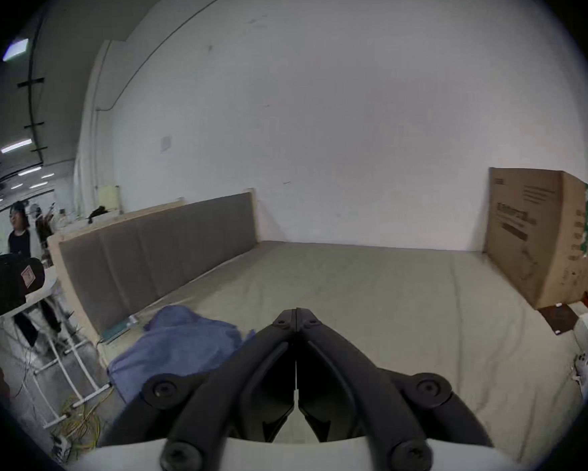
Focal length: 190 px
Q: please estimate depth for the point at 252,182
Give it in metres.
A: The point at 252,182 is at a depth of 1.277 metres.
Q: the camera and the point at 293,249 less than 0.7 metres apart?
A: no
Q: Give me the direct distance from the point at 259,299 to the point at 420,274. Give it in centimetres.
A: The vector from the point at 259,299 to the point at 420,274 has a length of 66.8 centimetres.
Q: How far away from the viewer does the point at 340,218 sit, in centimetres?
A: The point at 340,218 has a depth from the camera of 110.3 centimetres.
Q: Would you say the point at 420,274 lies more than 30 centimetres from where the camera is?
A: yes
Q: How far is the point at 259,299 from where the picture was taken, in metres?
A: From the viewpoint of this photo, the point at 259,299 is 0.653 metres away.
